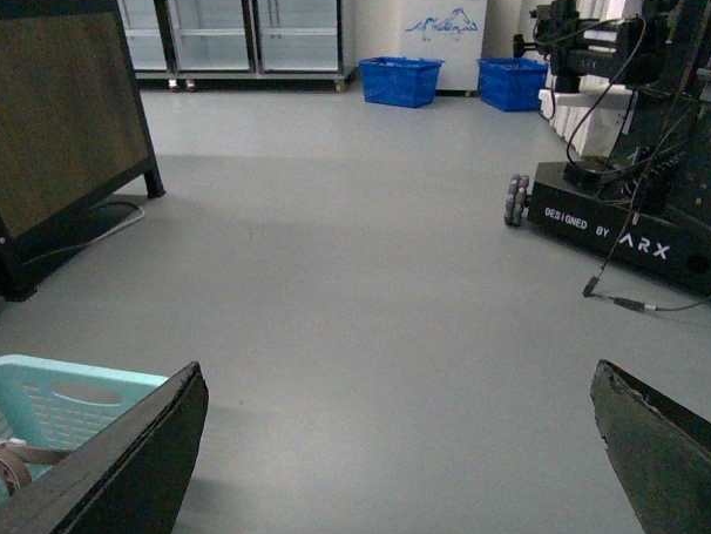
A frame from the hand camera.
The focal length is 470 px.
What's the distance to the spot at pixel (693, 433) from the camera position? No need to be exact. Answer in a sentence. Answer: Along the camera's viewing axis, the spot at pixel (693, 433) is 3 in out.
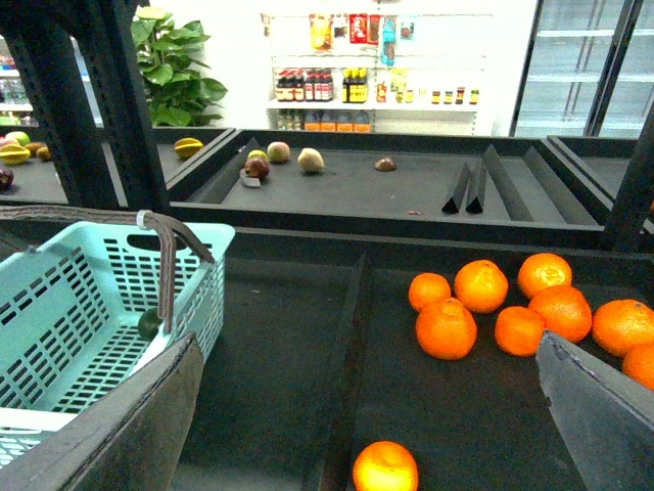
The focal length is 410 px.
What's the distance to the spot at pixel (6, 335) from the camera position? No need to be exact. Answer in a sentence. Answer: Along the camera's viewing axis, the spot at pixel (6, 335) is 22 in out.
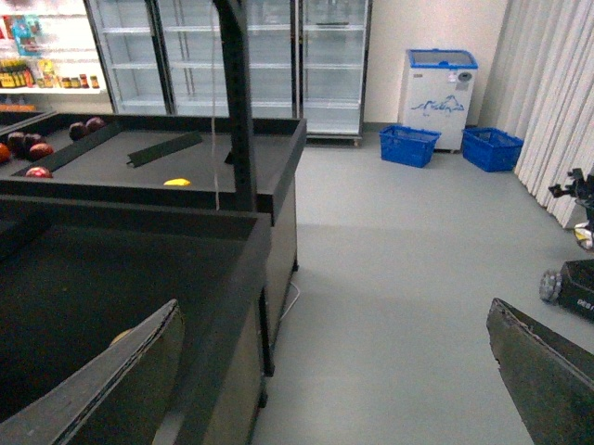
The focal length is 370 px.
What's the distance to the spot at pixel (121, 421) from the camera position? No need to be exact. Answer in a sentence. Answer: Along the camera's viewing axis, the spot at pixel (121, 421) is 3 in out.
